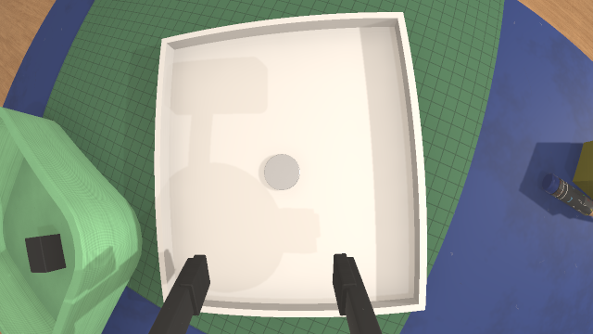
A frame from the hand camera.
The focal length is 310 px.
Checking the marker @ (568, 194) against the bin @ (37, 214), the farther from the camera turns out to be the bin.
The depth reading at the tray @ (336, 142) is 20.3 centimeters.
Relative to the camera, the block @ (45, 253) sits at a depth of 20.2 centimeters.
